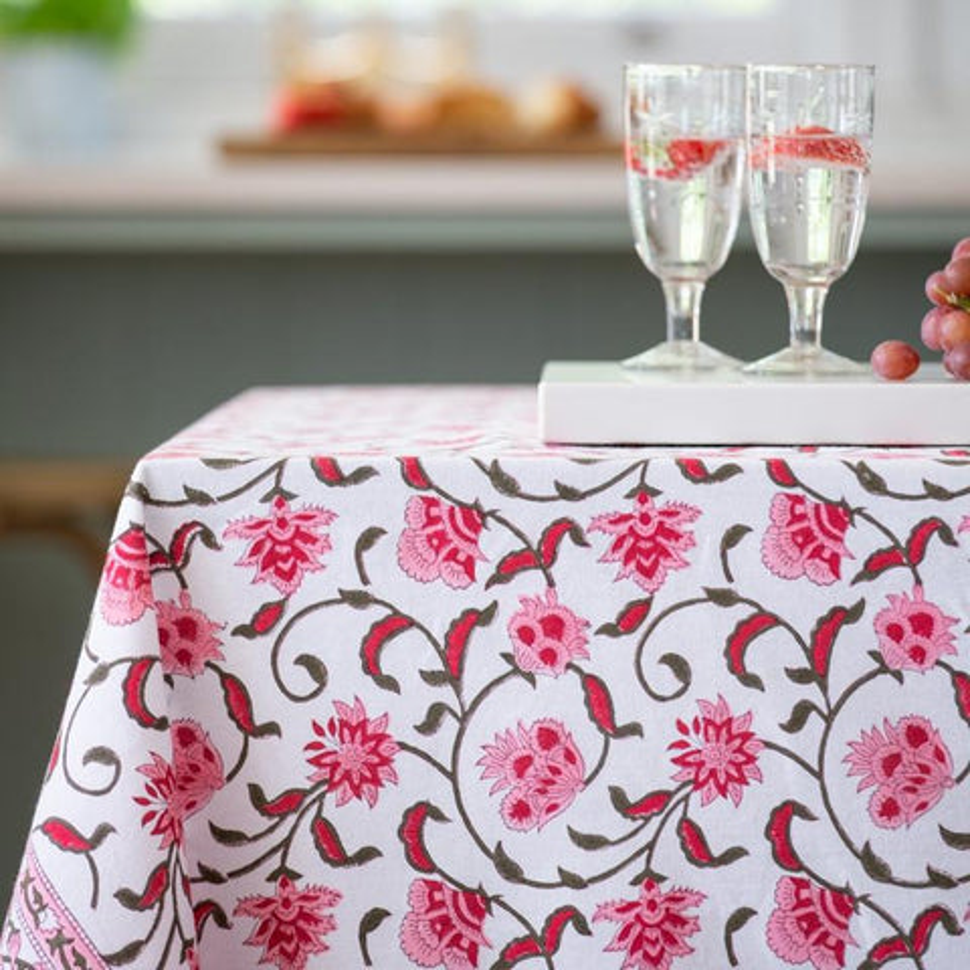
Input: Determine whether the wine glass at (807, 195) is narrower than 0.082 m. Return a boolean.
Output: true
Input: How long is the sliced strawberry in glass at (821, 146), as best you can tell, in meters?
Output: 0.05 m
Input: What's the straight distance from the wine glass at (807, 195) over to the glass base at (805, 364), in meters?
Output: 0.10 m
